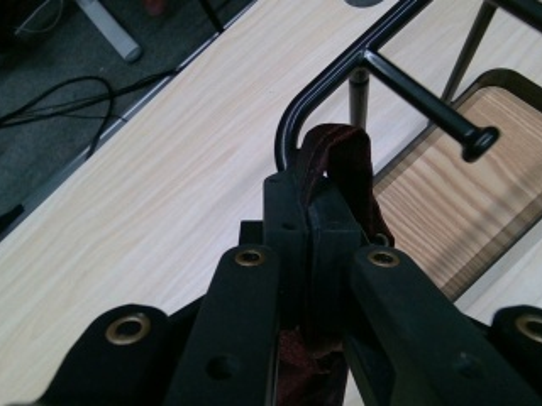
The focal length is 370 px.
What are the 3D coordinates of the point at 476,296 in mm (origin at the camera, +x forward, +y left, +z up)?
(262, -147, -67)

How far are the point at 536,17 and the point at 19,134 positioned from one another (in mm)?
1549

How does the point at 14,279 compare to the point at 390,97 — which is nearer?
the point at 390,97

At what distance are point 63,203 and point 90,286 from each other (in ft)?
0.32

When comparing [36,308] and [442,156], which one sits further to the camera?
[36,308]

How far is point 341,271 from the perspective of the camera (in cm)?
8.5

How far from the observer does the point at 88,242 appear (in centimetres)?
35.8

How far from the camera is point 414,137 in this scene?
28.8 centimetres

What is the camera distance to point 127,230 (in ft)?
1.15

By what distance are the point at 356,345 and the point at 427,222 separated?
0.730ft

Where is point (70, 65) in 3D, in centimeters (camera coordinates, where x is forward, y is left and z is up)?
(133.8, 73.5, 50.6)

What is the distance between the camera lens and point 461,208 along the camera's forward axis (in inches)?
10.72

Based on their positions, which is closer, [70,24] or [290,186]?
[290,186]

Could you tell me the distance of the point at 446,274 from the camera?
0.26 m

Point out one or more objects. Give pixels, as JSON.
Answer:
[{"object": "dark maroon strap", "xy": [336, 159]}]

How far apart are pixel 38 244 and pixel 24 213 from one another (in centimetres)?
98.8

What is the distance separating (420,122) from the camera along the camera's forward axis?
309mm

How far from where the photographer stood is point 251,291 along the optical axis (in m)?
0.07
